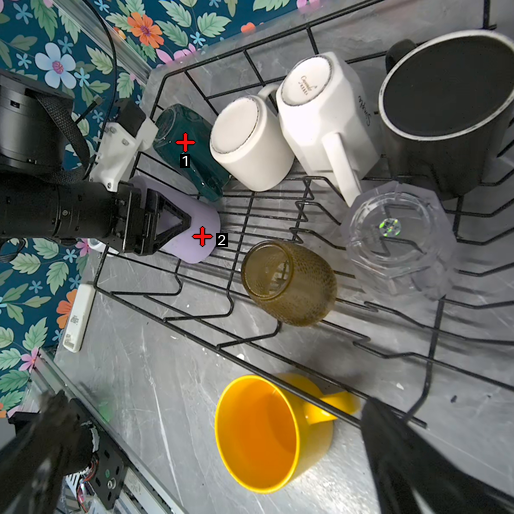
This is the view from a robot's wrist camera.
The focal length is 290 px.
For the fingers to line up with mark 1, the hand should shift 34 mm to the left.
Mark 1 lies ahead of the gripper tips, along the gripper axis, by 331 mm.
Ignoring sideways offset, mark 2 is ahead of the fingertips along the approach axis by 300 mm.
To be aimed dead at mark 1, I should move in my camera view up.
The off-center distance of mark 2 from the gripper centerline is 12 mm to the left.
